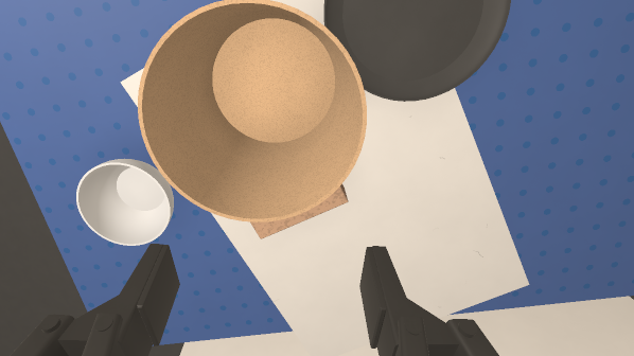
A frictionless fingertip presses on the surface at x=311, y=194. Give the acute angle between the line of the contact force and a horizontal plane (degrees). 0°
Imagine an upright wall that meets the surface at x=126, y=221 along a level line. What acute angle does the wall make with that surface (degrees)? 33°
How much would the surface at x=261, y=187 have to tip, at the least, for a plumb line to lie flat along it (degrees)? 0°
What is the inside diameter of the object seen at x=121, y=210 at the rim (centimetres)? 8.5 centimetres
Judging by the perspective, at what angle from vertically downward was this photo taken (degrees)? 24°
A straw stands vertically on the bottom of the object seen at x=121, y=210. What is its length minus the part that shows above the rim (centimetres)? 3.6 centimetres
